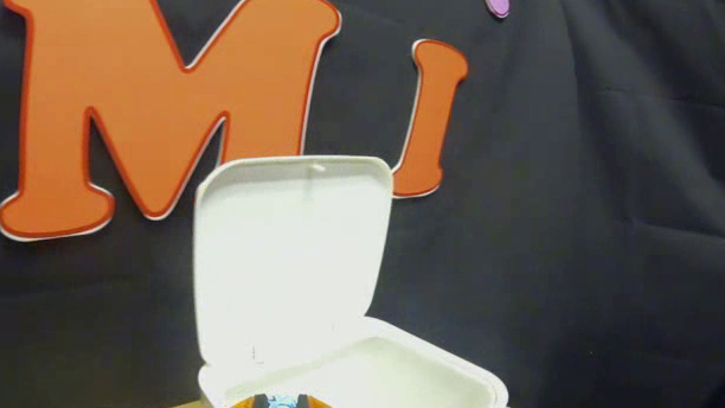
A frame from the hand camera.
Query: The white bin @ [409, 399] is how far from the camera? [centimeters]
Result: ~34.3 centimetres
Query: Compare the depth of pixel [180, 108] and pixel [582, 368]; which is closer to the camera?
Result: pixel [180, 108]
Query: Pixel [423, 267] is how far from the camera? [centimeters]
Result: ~74.4 centimetres
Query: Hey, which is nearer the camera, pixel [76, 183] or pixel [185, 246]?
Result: pixel [76, 183]
